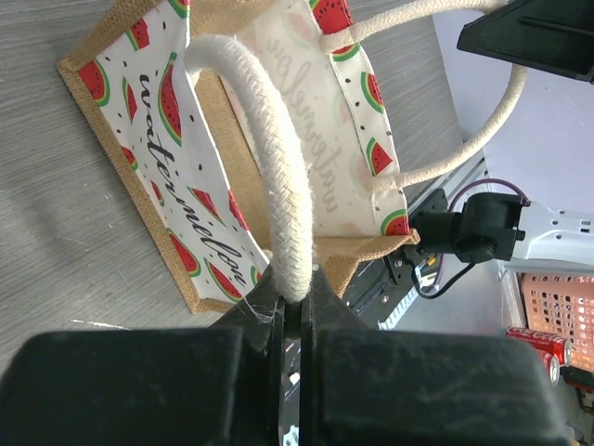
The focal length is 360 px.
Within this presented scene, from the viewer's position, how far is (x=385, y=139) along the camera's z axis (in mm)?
276

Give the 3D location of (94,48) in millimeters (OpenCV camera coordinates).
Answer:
(-126, -109, 224)

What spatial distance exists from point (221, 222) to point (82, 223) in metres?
0.126

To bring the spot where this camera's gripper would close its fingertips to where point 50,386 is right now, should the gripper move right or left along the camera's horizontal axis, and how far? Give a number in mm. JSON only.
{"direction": "left", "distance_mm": 19}

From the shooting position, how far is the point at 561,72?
22.5cm

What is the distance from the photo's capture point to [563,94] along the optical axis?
60.9 centimetres

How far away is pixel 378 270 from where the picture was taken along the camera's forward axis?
0.505 m

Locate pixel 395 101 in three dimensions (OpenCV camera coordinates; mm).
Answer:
(149, -185, 545)

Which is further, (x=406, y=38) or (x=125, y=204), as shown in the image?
(x=406, y=38)

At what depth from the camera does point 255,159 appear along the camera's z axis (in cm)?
36.4

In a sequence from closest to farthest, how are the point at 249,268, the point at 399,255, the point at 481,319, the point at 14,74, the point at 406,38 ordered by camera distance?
the point at 249,268, the point at 14,74, the point at 399,255, the point at 406,38, the point at 481,319

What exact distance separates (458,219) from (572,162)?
1.064 feet

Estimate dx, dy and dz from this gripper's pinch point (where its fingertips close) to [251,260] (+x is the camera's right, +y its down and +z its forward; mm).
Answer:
(-24, 4, 62)

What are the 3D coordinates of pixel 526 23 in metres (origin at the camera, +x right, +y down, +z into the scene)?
(0.142, -0.124, 0.222)

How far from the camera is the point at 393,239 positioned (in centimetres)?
28.6

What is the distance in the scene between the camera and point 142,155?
0.834ft

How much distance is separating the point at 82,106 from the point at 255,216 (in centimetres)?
17.3

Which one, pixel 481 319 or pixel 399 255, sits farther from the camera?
pixel 481 319

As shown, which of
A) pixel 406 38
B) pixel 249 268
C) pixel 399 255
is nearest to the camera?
pixel 249 268

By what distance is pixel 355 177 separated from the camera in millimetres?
299

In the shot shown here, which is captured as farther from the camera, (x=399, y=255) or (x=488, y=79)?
(x=488, y=79)

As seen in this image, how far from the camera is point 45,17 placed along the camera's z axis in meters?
0.254

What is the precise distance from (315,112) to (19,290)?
9.77 inches

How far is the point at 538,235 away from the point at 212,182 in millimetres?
411

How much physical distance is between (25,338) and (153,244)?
10.6 cm

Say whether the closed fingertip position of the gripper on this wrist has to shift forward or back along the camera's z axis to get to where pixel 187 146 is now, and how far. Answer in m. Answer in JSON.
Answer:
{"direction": "forward", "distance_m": 0.049}

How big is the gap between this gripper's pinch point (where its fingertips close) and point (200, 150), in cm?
8.5
